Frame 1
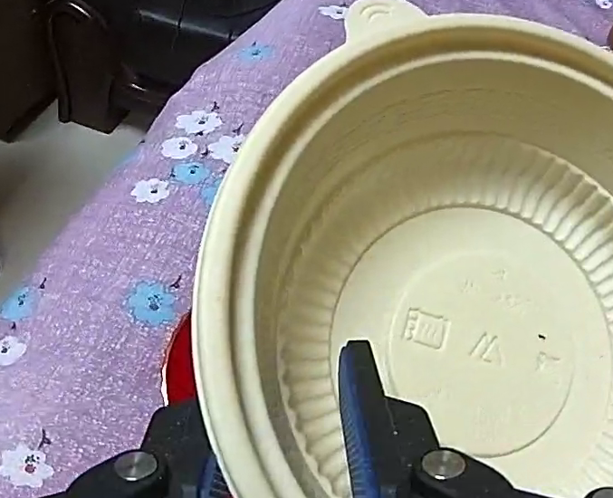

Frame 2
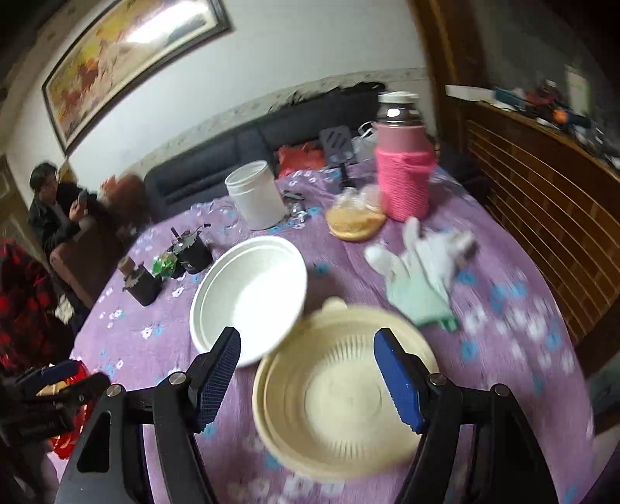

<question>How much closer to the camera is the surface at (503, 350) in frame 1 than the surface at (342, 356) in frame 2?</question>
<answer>3.0 inches</answer>
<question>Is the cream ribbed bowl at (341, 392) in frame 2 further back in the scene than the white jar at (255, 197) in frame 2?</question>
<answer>No</answer>
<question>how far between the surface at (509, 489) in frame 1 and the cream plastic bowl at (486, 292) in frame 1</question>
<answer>3.2 inches</answer>
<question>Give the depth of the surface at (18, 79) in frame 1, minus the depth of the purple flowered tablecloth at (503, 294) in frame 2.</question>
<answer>41.7 inches</answer>
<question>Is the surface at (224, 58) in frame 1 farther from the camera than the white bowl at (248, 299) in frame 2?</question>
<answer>Yes</answer>
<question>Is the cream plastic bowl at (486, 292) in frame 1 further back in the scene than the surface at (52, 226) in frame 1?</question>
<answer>No</answer>
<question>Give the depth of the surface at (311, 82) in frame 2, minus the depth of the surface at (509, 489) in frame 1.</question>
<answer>43.6 inches</answer>
